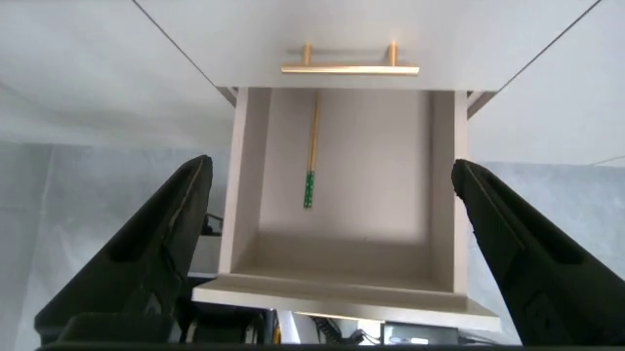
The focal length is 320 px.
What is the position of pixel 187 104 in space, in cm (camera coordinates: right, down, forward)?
(-19.3, -11.0, 50.0)

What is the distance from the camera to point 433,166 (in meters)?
0.581

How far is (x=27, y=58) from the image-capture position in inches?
14.18

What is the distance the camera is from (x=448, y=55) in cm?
30.6

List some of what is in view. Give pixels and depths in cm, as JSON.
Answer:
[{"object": "gold handle", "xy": [349, 68], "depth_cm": 32.9}]

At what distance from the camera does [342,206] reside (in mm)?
603

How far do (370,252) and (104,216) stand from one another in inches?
36.29

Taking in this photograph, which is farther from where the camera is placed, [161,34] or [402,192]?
[402,192]

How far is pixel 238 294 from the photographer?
0.420 meters

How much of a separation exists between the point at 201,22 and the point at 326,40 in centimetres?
11.0

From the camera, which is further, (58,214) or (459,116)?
(58,214)

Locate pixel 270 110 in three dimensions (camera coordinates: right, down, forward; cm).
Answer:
(-8.0, -12.6, 62.8)

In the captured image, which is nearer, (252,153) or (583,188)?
(252,153)

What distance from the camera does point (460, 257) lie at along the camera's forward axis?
0.438 m

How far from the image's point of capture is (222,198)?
1006 mm

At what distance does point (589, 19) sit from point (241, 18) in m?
0.276

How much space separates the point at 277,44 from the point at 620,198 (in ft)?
3.562

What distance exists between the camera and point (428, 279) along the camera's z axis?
55.0 centimetres
